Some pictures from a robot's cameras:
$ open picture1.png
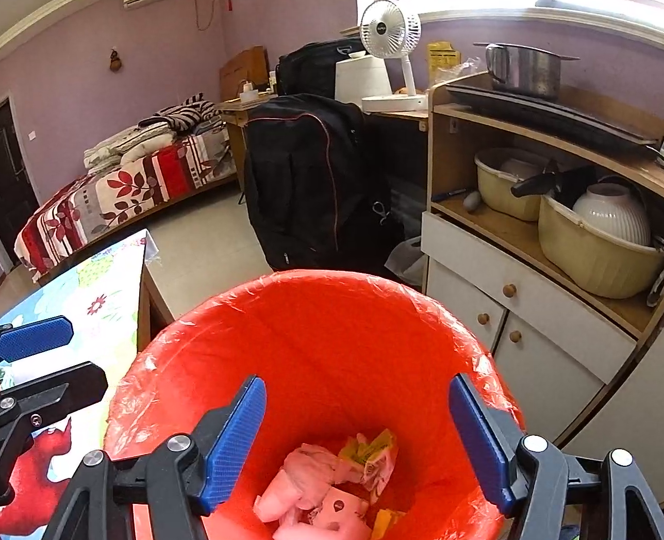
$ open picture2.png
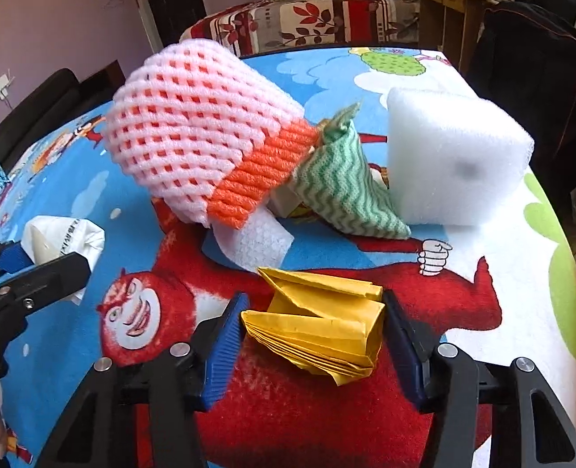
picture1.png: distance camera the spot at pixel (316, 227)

32.4 inches

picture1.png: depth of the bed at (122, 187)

71.8 inches

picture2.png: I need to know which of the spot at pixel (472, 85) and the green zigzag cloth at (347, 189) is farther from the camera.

the spot at pixel (472, 85)

